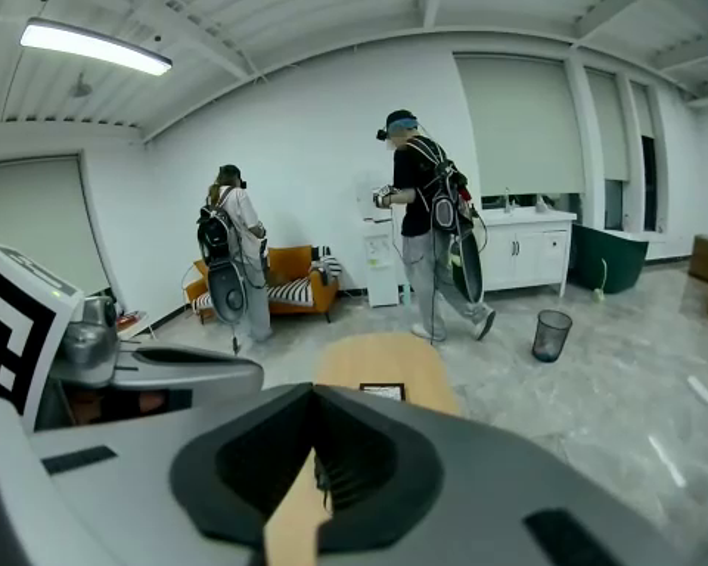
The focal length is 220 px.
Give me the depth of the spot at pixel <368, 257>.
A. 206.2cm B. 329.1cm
A. 206.2cm
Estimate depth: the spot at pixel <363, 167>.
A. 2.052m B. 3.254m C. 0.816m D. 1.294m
A. 2.052m
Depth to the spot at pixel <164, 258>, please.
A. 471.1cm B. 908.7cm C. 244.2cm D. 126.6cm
C. 244.2cm
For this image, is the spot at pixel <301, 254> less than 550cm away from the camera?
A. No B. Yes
B. Yes
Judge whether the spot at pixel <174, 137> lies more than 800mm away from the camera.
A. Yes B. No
A. Yes
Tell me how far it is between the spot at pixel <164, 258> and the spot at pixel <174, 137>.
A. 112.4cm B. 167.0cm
B. 167.0cm
